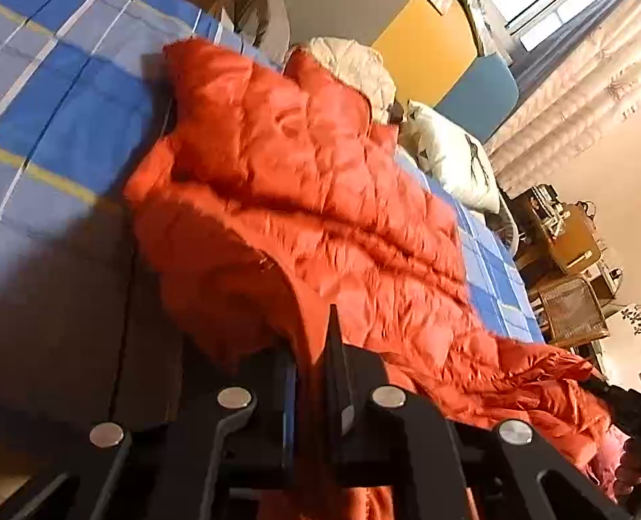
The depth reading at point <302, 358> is 0.3 ft.
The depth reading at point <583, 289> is 5.8 ft.
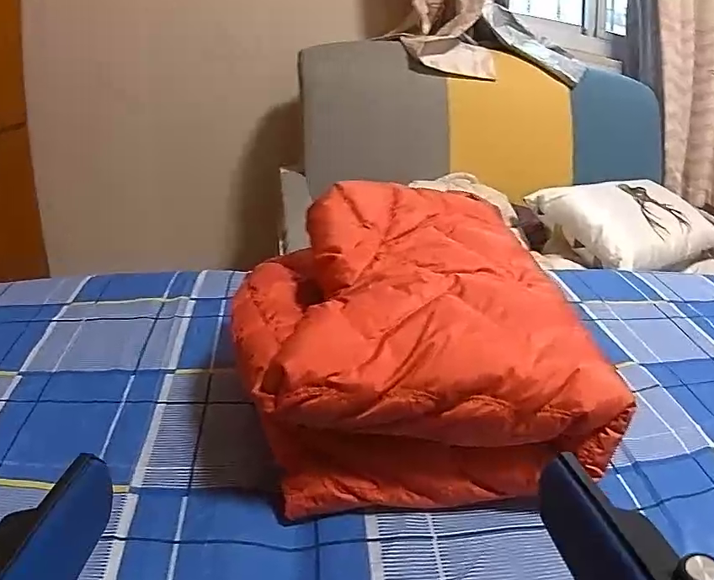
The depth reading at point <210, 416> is 1.4 ft.
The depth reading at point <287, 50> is 4.9 ft.
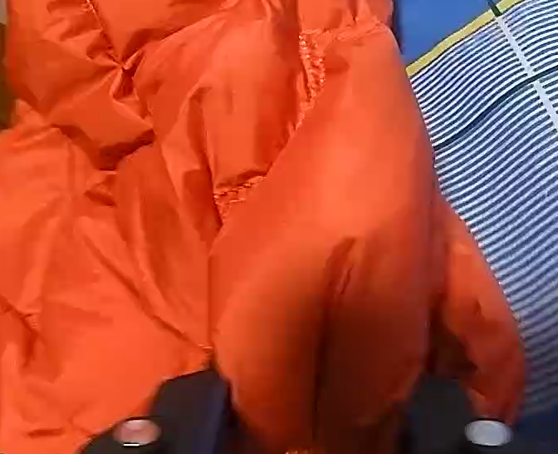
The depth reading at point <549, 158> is 0.5 ft.
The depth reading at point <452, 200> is 0.6 ft.
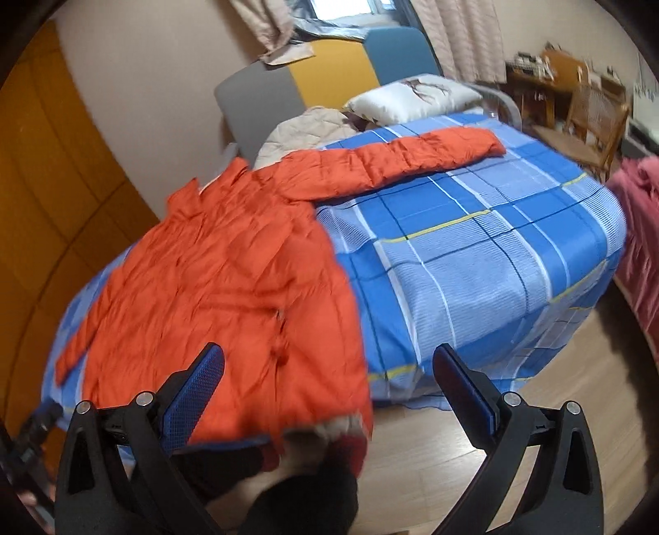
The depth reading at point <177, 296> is 1.0 ft.
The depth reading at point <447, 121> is 1.7 ft.
